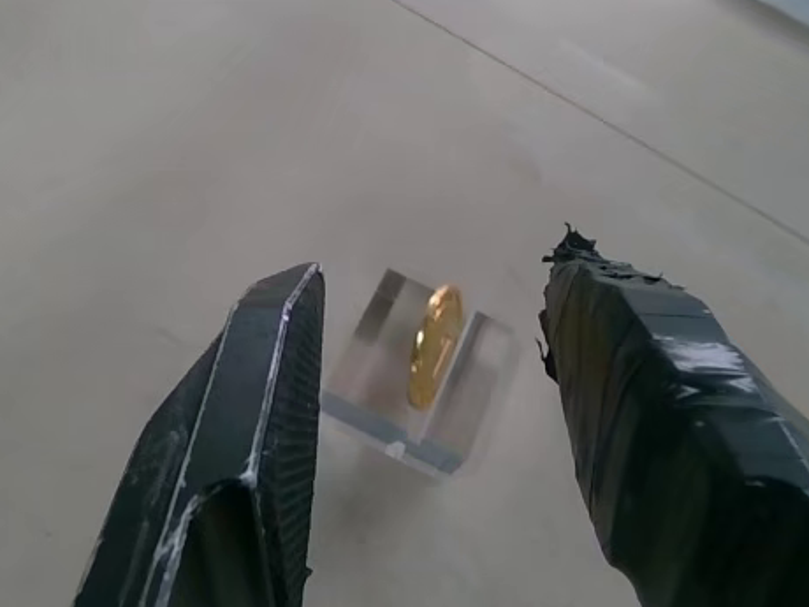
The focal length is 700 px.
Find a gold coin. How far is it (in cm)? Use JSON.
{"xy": [438, 335], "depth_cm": 14.7}
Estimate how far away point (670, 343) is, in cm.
6.9
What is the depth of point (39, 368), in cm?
13.5
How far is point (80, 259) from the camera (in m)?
0.148
